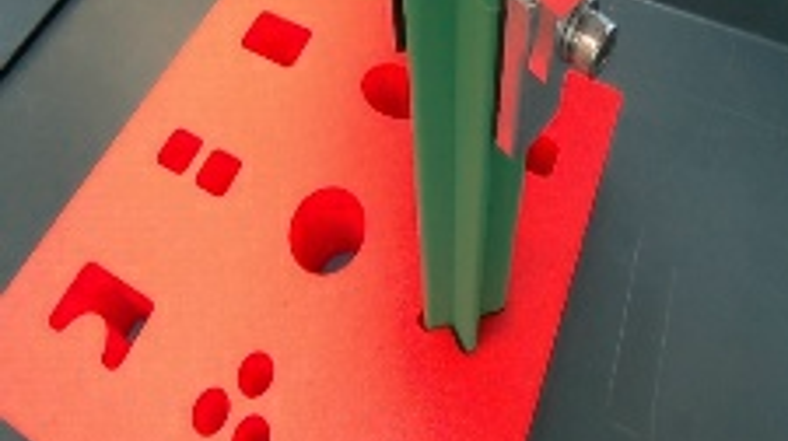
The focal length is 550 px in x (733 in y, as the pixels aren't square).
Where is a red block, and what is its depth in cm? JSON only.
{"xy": [215, 337], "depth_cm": 23.1}
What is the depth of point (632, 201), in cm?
31.1
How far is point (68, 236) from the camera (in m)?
0.254
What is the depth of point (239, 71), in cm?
29.5
